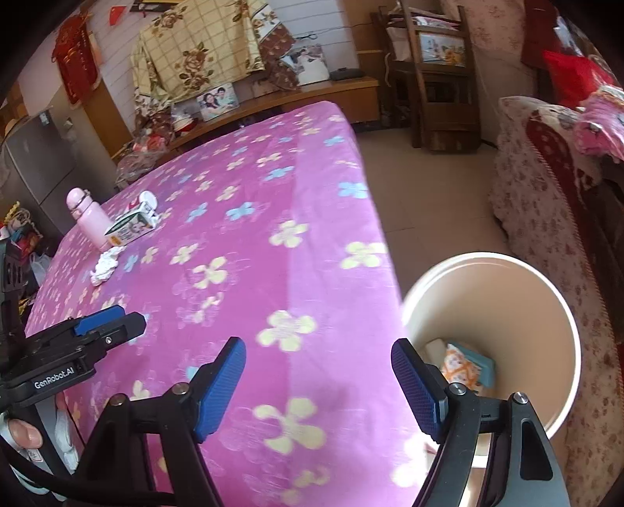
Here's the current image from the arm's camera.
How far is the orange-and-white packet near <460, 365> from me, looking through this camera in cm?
Estimated at 32.8 cm.
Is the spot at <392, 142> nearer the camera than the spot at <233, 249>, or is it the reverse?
The spot at <233, 249> is nearer the lens.
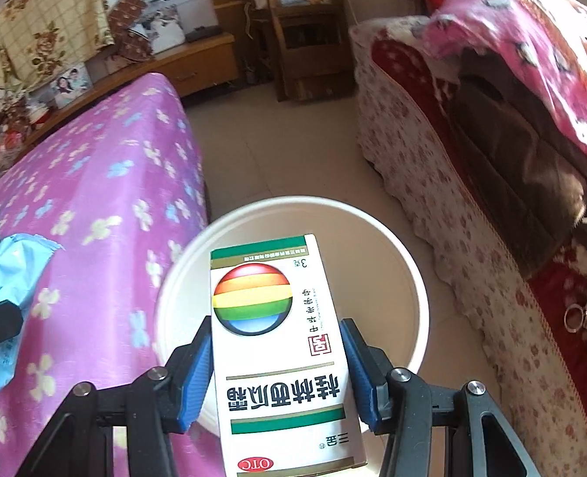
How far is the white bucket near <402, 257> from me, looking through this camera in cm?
Estimated at 24.8 cm.
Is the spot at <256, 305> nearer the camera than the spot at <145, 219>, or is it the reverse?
The spot at <256, 305> is nearer the lens.
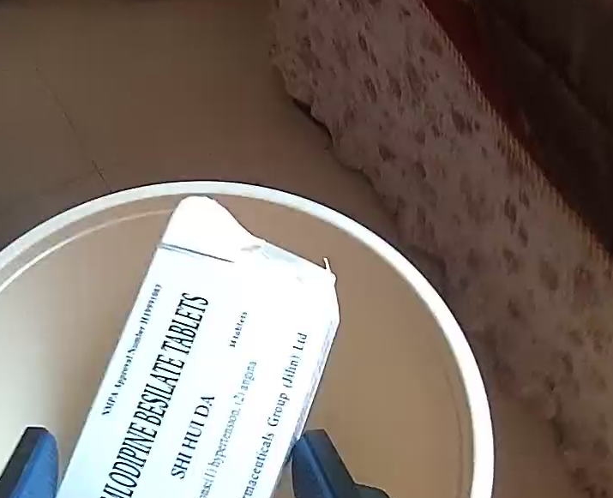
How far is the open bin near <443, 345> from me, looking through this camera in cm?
Estimated at 23.2 cm.
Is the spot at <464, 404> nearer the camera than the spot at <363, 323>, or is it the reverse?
The spot at <464, 404> is nearer the lens.
